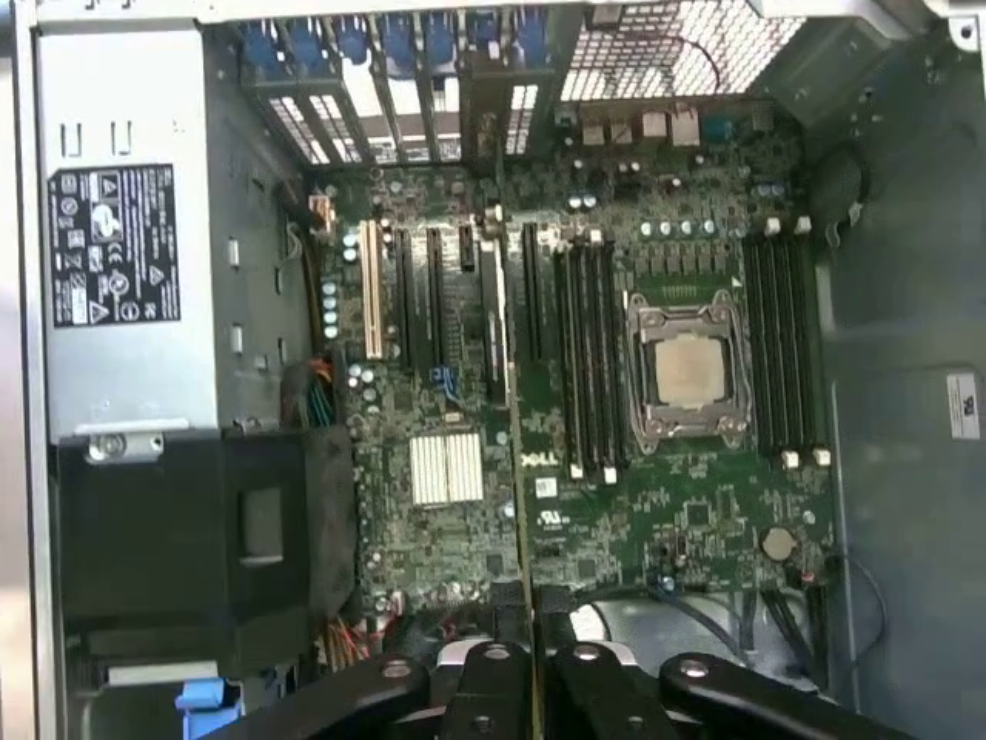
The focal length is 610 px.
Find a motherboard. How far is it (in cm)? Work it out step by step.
Pixel: (573, 332)
Edges: (555, 151), (595, 585)
Size in pixels = √((595 − 555)² + (585 − 151)²) = 436 px
Physical size ≈ 28.1 cm
Depth = focal length × physical size / size in pixels = 610 × 28.1 / 436 = 39.3 cm
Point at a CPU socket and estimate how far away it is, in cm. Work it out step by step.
Pixel: (689, 386)
Edges: (684, 308), (691, 437)
Size in pixels = √((691 − 684)² + (437 − 308)²) = 129 px
Physical size ≈ 8.2 cm
Depth = focal length × physical size / size in pixels = 610 × 8.2 / 129 = 38.8 cm
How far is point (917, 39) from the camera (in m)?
0.27
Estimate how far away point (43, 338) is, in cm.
23.9
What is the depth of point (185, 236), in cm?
24.3
